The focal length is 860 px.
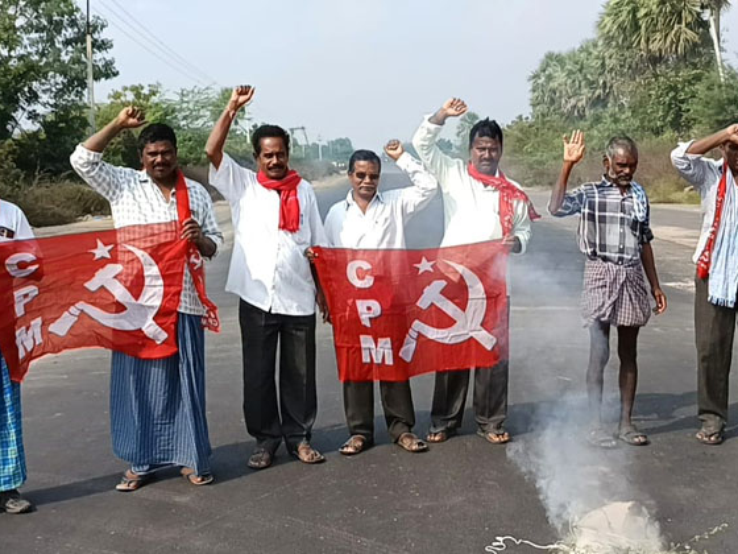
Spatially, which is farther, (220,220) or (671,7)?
(671,7)

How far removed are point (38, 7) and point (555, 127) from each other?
75.6 feet

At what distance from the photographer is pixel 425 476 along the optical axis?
16.0ft

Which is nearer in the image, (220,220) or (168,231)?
(168,231)

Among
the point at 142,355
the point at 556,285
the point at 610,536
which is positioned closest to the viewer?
the point at 610,536

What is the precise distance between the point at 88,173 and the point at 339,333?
175 centimetres

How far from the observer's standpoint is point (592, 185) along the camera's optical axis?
5348 mm

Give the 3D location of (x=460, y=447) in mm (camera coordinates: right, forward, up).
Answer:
(568, 5371, -1059)

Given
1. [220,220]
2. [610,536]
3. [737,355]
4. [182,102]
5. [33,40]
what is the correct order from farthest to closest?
[182,102] → [33,40] → [220,220] → [737,355] → [610,536]

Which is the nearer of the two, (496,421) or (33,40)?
(496,421)

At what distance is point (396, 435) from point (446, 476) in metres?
0.61

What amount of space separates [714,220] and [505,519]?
239 cm

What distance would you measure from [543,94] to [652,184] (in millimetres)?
30279

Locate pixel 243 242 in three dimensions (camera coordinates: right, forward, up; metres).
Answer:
(-0.72, 4.96, 0.20)

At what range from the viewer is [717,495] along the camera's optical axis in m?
4.58

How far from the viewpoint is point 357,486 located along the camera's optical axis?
187 inches

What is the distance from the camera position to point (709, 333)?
552 centimetres

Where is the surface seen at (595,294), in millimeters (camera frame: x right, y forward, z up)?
(1400, 5368, -110)

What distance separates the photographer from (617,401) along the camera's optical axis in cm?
627

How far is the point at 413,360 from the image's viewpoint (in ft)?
17.7

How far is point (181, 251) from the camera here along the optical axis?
15.6ft

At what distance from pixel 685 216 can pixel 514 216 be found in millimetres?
22775

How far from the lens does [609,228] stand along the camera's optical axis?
5267mm
